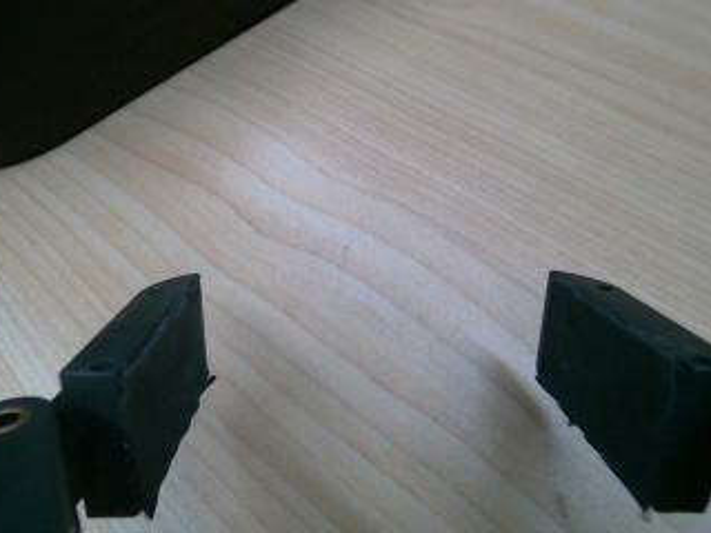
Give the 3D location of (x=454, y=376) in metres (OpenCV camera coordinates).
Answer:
(0.023, 0.026, 0.113)

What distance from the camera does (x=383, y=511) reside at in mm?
99

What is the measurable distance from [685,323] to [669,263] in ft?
0.056

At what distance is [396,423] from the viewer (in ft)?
0.354

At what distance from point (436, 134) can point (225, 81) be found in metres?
0.077

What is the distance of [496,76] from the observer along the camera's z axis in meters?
0.166

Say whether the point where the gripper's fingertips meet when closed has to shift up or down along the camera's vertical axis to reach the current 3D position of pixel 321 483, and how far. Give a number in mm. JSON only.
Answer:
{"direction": "down", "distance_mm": 39}

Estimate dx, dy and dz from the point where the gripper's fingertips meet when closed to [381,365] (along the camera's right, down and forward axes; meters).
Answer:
(0.003, 0.017, 0.002)

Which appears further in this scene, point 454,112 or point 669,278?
point 454,112

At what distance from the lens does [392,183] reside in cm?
14.3

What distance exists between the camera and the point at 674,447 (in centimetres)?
6.5

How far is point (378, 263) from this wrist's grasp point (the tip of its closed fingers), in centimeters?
1.8

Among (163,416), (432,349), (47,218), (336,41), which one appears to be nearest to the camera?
(163,416)

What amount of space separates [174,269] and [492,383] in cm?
8.6

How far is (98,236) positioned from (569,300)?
0.122 m

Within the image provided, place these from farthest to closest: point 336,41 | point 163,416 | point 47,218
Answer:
point 336,41 → point 47,218 → point 163,416

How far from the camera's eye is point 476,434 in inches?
4.21

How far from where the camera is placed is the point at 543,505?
0.100 m

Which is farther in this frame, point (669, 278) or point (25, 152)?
point (25, 152)

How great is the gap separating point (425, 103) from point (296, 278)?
7.6 centimetres

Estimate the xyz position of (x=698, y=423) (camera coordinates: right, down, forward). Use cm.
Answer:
(4.4, 2.0, 6.3)

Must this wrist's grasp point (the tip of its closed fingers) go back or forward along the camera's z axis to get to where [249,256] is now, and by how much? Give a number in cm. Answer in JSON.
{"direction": "forward", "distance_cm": 1.8}

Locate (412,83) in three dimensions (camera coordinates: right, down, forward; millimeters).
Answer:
(19, -62, 165)

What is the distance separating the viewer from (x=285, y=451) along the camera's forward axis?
105 mm

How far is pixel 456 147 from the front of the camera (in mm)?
150

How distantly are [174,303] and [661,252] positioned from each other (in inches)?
4.80

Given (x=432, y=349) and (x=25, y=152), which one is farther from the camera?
(x=25, y=152)
